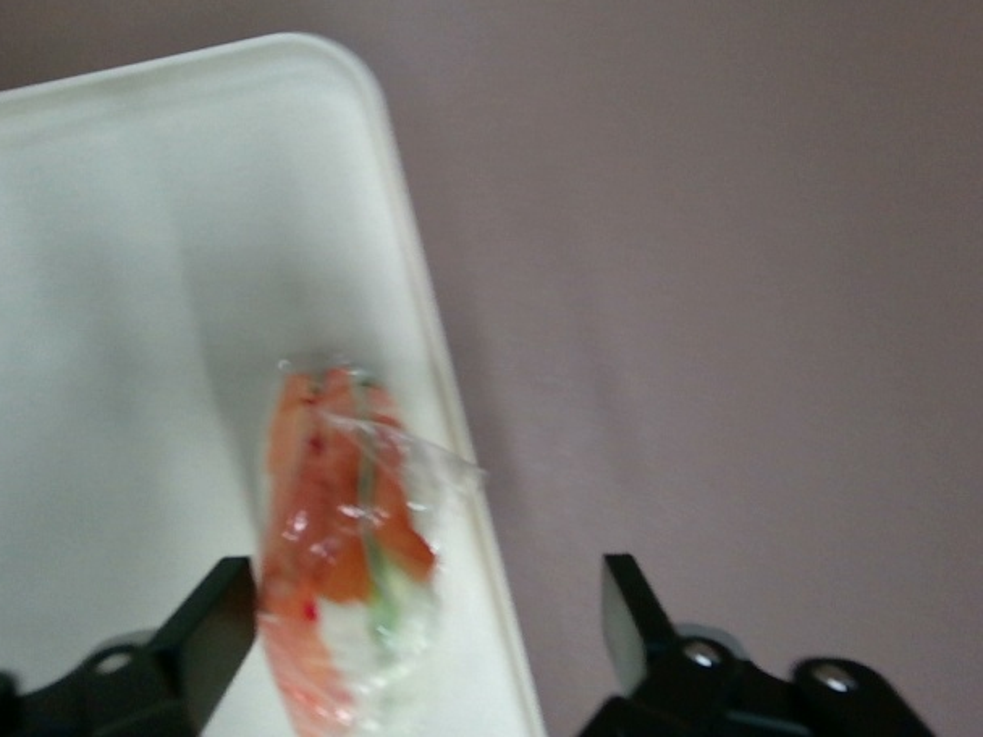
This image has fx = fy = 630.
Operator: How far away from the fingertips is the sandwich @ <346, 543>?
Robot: 2.7 cm
